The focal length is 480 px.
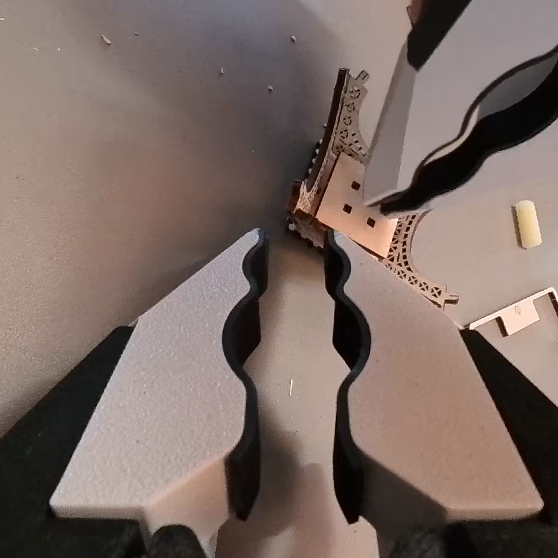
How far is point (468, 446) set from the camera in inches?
2.77

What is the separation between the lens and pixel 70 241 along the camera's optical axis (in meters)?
0.130

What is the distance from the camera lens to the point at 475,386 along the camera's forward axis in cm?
8.0

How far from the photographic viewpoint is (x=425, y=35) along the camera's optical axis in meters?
0.113

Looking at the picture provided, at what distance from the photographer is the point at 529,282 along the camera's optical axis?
9.99 inches

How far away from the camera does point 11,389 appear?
0.371ft

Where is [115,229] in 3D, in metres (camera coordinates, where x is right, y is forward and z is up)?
(-0.046, 0.138, 0.014)

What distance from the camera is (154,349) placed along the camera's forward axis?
8.9 cm

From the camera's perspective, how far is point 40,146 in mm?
133

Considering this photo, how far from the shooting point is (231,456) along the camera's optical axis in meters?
0.070
